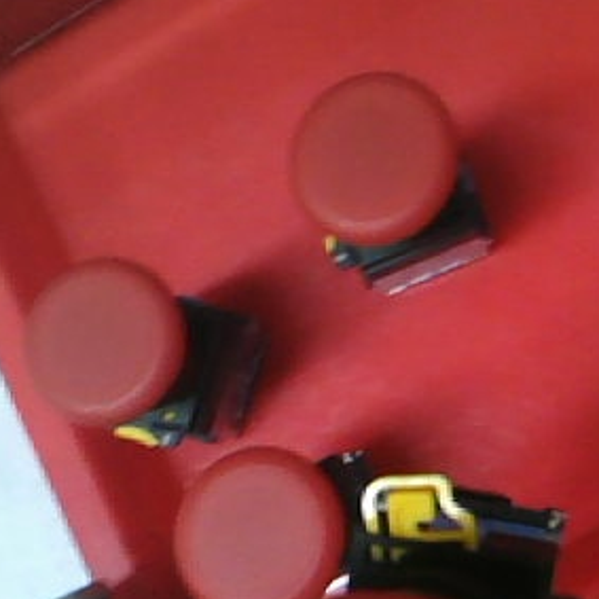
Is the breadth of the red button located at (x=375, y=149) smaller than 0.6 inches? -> no
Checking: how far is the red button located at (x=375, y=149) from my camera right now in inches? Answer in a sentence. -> It's about 9.1 inches away.
